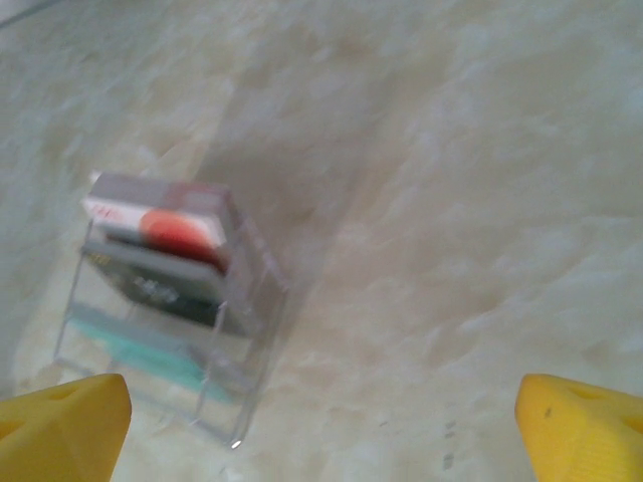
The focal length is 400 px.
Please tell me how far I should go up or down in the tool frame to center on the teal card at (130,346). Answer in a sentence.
Move 2.4 in down.
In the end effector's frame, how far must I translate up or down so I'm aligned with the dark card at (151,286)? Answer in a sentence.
Move the gripper 1.5 in down.
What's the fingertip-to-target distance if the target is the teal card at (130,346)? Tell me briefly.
5.7 in.
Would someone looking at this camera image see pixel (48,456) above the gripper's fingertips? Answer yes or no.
No.
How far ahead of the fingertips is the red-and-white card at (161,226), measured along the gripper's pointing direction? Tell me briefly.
4.2 in or so.
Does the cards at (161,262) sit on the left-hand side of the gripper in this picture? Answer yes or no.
Yes
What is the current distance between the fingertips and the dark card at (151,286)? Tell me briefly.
roughly 5.8 in
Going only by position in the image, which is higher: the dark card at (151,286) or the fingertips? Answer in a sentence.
The dark card at (151,286) is higher in the image.
